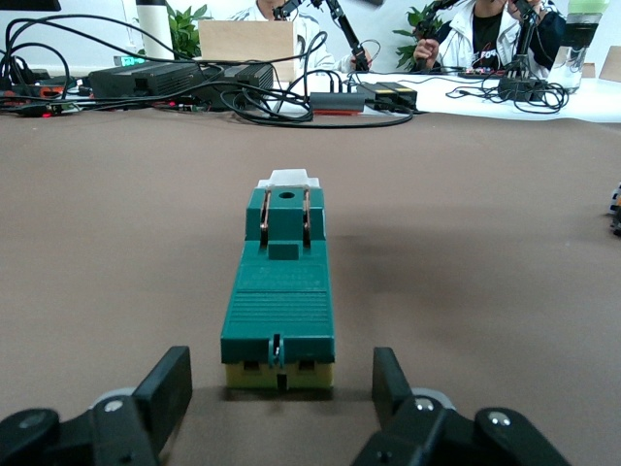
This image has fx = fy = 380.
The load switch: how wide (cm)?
4.3 centimeters
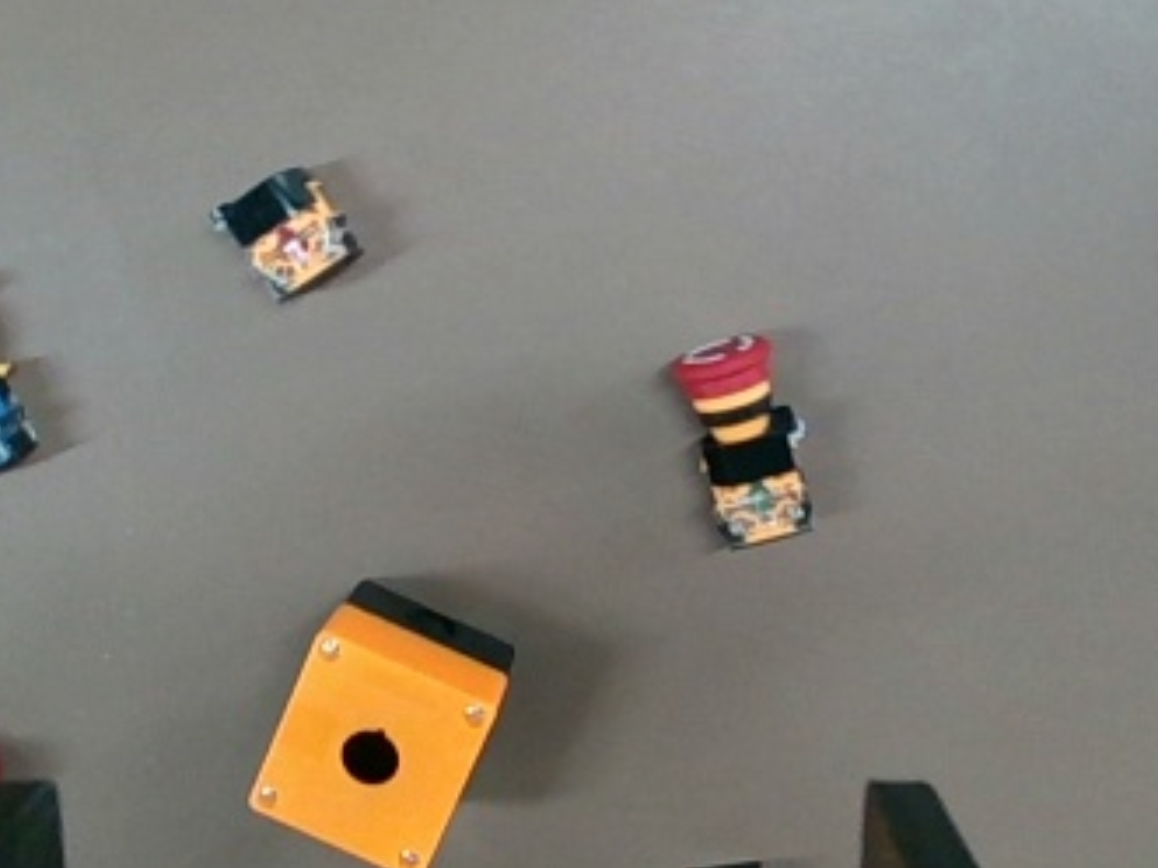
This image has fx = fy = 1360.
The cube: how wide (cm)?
7.2 centimeters
